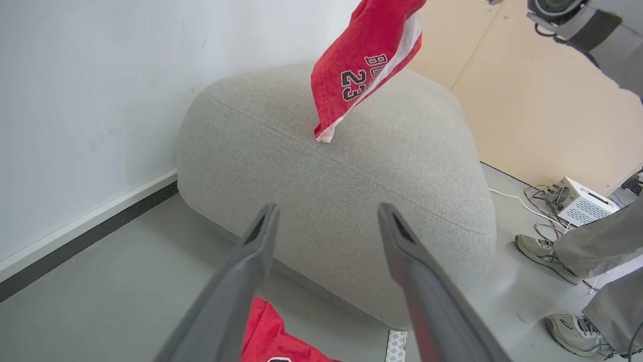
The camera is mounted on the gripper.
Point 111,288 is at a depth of 0.424 m.
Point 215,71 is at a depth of 0.560 m.
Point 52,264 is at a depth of 0.404 m.
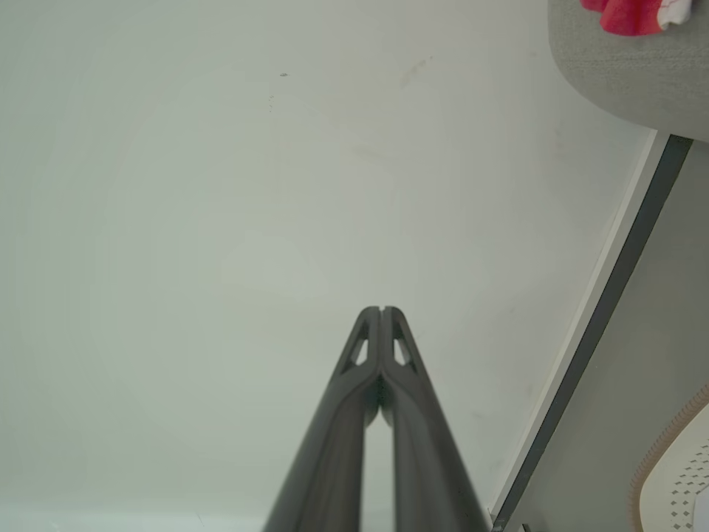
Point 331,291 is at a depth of 0.621 m.
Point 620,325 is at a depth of 0.618 m.
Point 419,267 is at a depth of 0.597 m.
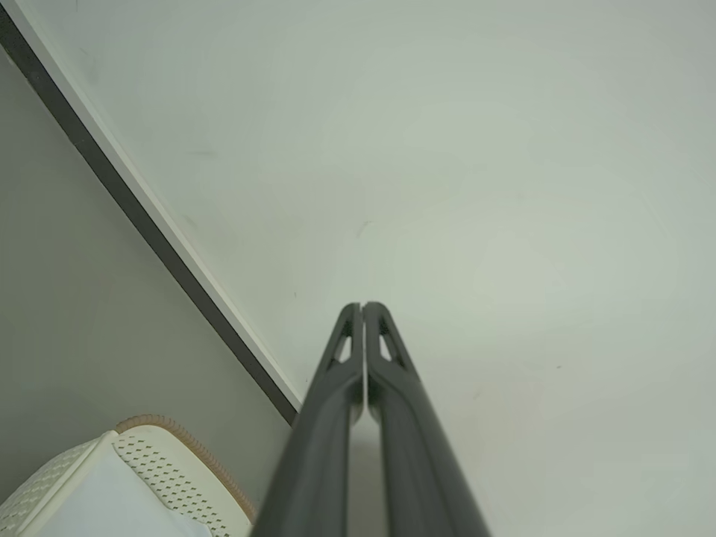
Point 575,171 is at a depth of 0.524 m.
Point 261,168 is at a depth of 0.572 m.
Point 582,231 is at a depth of 0.563 m.
